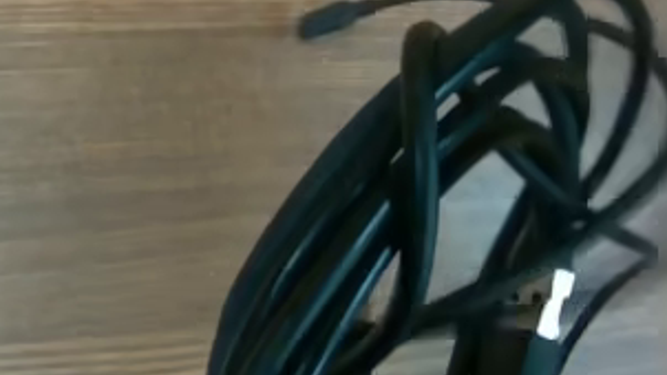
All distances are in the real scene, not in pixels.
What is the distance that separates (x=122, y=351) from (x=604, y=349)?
0.23 m

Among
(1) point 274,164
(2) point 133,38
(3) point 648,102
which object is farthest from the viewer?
(3) point 648,102

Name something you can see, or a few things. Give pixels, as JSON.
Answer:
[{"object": "white label", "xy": [559, 301]}]

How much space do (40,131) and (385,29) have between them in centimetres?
15.4

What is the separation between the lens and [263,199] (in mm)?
299

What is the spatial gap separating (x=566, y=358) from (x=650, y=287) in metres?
0.06

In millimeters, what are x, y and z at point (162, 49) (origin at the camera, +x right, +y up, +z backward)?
(-69, 56, -281)

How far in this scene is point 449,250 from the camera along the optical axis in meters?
0.34

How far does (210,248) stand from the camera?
0.29m

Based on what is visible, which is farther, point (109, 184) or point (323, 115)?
point (323, 115)

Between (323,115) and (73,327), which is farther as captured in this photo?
(323,115)

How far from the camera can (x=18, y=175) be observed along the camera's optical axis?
0.26 m

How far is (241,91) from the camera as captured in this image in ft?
0.97

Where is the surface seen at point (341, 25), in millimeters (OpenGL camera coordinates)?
(2, 70, -313)

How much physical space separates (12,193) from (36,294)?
0.131ft

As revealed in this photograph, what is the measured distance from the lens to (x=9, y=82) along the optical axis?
0.844 ft

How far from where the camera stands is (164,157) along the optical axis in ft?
0.93

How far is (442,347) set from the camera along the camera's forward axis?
0.34 m
